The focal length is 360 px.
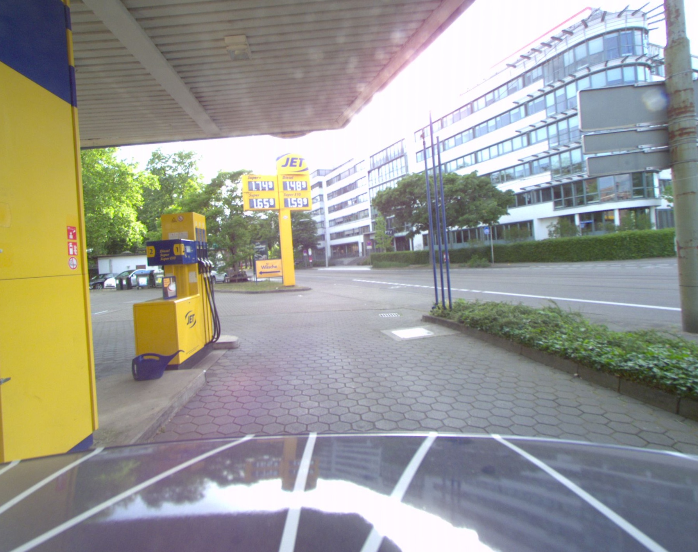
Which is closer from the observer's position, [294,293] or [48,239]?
[48,239]

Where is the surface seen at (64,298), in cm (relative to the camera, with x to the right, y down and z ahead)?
(-206, 17, 240)

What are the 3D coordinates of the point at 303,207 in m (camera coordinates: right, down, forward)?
(-2.82, -4.11, 20.83)

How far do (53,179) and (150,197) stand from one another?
196 feet

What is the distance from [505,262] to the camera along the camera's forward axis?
33557 mm

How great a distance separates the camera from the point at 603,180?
6696mm

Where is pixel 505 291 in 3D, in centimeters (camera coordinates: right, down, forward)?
(618, 59, 1510)

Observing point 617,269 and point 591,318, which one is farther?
point 617,269

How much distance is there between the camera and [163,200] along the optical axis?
53.6 m

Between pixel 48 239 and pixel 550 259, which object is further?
pixel 550 259

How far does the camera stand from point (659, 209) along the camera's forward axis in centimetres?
3913

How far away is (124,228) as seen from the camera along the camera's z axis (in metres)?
32.9

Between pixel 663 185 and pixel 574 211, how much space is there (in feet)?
39.8

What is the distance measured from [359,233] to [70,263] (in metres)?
72.7

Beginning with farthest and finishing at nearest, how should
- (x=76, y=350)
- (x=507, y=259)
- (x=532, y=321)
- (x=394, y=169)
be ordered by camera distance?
(x=394, y=169) > (x=507, y=259) > (x=532, y=321) > (x=76, y=350)

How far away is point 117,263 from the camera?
33.7 metres

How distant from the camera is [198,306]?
18.1 feet

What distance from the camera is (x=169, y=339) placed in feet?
14.6

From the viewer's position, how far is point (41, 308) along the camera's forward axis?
2185 millimetres

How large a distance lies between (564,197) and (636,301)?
29.2 metres

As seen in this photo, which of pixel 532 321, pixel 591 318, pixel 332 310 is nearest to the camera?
pixel 532 321

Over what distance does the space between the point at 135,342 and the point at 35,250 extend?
8.47 feet

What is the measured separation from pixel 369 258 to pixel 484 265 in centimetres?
2628
